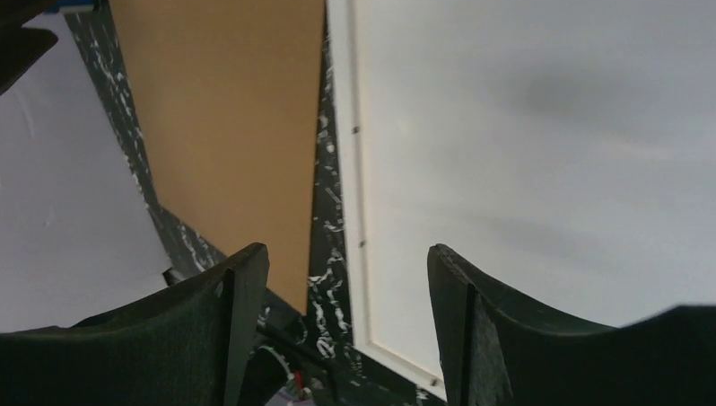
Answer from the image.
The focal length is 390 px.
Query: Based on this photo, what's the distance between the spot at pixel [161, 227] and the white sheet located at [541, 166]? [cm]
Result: 60.8 cm
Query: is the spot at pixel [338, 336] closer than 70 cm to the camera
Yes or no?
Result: yes
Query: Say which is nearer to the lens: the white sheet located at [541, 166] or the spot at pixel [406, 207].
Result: the white sheet located at [541, 166]
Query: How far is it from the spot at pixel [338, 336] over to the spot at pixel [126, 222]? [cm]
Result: 42.9 cm
